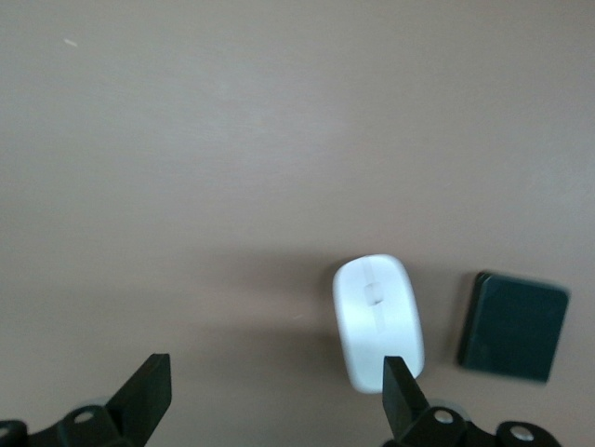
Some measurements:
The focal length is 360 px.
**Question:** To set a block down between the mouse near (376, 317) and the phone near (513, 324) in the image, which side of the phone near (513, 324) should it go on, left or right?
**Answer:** Left

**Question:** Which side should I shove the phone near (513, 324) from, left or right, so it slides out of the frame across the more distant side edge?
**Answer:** Right

